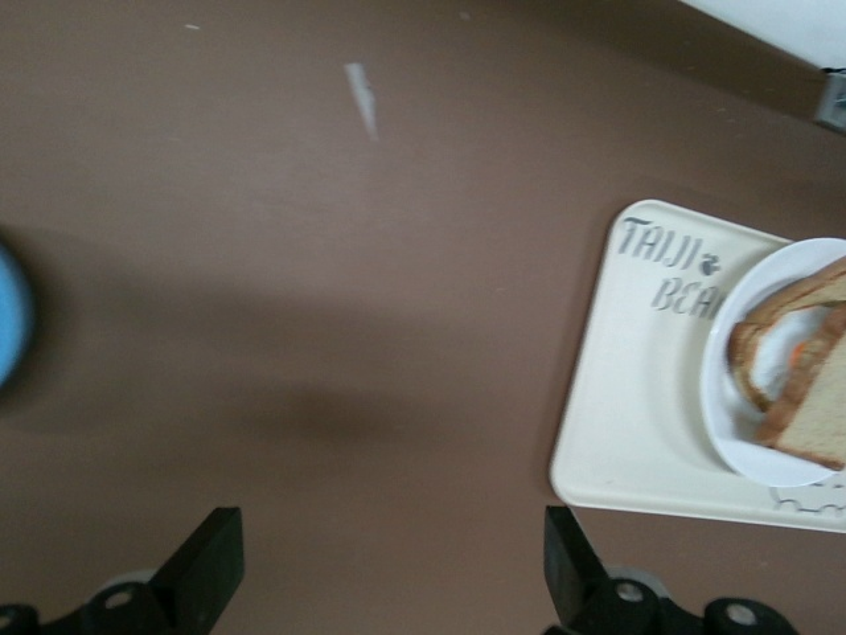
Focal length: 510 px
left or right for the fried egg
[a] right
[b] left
a
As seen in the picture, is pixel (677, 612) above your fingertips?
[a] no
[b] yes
a
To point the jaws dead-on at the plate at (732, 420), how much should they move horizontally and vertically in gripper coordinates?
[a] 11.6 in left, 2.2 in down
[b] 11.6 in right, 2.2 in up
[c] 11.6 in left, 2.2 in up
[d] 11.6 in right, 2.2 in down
d
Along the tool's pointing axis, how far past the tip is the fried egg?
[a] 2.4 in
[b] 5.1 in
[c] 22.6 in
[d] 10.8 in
d
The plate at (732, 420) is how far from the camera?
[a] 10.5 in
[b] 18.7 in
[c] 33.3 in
b
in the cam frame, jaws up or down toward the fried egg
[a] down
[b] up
b
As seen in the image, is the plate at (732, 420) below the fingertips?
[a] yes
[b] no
b
